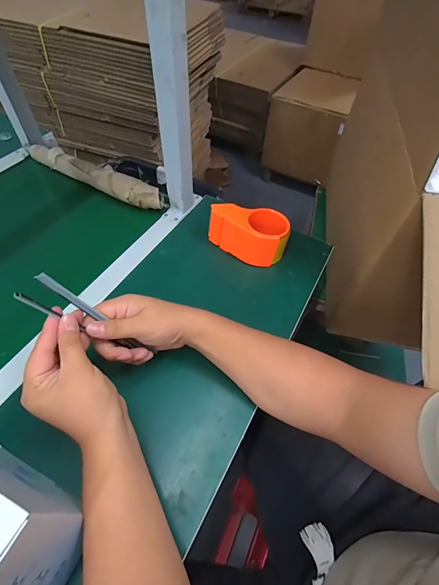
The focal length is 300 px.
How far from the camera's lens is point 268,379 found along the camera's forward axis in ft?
1.262

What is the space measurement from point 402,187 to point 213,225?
0.310m

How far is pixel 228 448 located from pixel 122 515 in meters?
0.152

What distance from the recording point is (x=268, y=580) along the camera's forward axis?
0.488 metres

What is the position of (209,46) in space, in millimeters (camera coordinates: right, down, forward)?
(-37, -954, 1184)

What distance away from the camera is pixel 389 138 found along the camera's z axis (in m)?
0.554

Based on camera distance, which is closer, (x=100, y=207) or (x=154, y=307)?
(x=154, y=307)

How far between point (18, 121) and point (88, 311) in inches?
25.51

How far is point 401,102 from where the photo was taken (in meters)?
0.534

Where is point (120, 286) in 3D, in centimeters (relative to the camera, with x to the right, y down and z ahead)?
(-17.3, -1.0, 53.5)

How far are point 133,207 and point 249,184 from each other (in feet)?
5.623

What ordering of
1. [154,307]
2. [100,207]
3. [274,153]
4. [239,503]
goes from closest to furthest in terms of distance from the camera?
[154,307], [100,207], [239,503], [274,153]

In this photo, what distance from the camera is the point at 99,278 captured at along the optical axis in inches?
21.40

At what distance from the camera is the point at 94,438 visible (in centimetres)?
28.9

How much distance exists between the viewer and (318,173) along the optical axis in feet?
5.740

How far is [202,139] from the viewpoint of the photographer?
63.03 inches

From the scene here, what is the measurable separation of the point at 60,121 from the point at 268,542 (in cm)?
149.2

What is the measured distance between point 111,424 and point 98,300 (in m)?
0.265

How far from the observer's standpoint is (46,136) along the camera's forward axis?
0.809m

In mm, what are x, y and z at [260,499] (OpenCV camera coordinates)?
(78, 392, 578)

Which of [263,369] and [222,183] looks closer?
[263,369]

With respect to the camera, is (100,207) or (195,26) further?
(195,26)

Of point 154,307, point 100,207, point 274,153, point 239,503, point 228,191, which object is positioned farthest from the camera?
point 228,191
